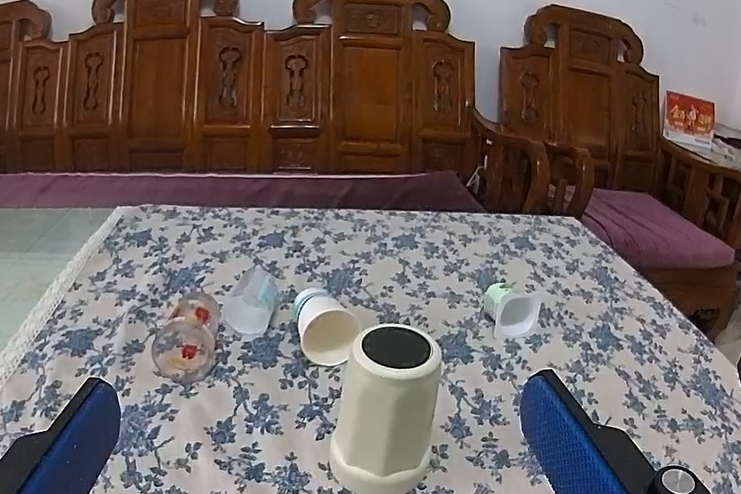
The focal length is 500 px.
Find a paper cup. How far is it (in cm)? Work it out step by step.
Position in the image: (325, 325)
Edge pixels: (299, 332), (356, 319)
Apparent span = √((356 − 299)² + (332 − 319)²) = 58 px
Real span ≈ 6.6 cm
Distance from the camera = focal length × real span / apparent span = 500 × 6.6 / 58 = 56.9 cm
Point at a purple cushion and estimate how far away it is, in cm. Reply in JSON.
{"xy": [648, 234], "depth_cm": 118.0}
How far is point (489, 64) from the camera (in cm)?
161.4
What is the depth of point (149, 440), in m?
0.430
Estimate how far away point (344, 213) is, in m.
0.982
